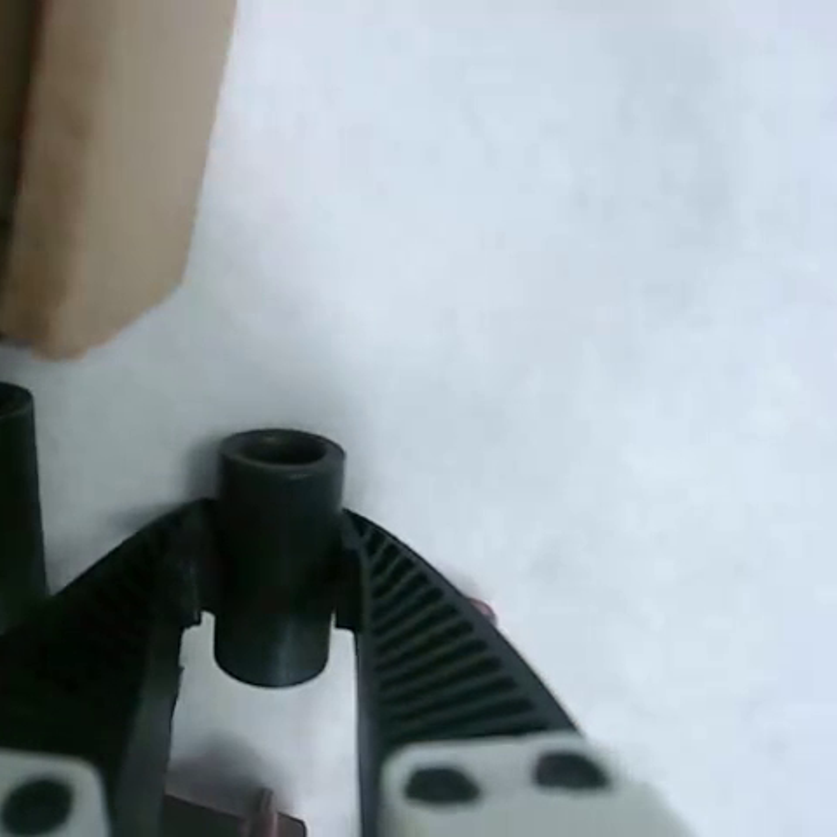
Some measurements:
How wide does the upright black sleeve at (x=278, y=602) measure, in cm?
2.0
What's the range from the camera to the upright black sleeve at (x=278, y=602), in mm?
124
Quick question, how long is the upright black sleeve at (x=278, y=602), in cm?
4.3
